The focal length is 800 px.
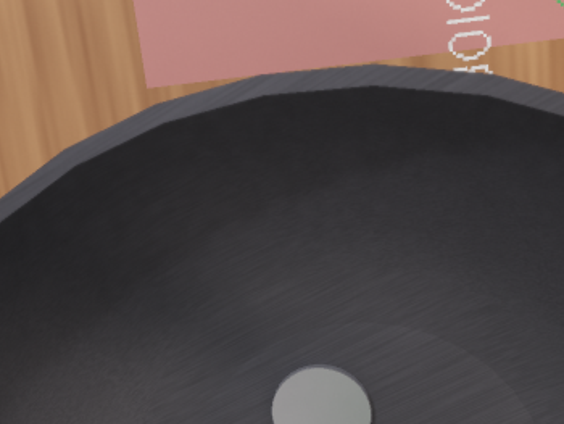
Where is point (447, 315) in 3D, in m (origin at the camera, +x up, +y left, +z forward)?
(-0.021, -0.034, 0.164)

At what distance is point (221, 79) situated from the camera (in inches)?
6.44

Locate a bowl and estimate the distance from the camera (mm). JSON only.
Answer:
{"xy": [400, 260], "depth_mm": 160}

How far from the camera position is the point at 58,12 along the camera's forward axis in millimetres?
165

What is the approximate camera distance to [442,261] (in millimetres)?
158

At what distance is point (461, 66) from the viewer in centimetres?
15.7

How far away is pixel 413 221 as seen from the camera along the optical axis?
0.152 metres

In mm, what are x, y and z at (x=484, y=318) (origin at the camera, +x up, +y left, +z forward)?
(-22, -41, 163)

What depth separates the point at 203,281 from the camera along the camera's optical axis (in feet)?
0.534

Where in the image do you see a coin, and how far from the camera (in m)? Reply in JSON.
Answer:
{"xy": [321, 411], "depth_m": 0.171}

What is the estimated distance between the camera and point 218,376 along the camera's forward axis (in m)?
0.174

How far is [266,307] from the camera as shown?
6.62 inches
